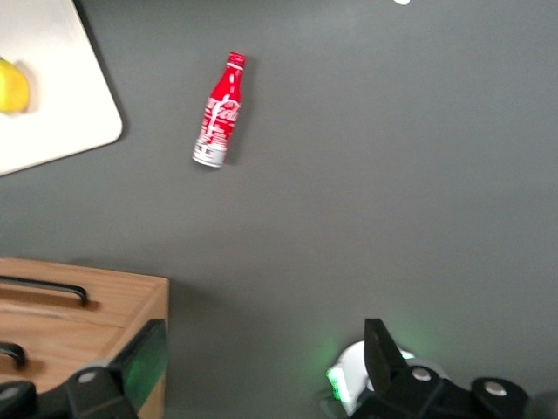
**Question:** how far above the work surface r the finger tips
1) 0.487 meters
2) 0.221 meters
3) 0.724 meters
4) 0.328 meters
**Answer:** 1

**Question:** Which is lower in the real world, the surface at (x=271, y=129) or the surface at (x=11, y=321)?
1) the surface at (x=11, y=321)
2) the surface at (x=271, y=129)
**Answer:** 2

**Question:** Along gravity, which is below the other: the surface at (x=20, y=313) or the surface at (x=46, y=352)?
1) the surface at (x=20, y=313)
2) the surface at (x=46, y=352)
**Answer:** 1

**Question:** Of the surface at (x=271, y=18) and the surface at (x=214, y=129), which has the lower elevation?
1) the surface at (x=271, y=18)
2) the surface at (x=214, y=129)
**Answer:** 1

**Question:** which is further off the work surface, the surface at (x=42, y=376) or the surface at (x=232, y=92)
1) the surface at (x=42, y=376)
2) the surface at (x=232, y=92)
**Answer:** 1

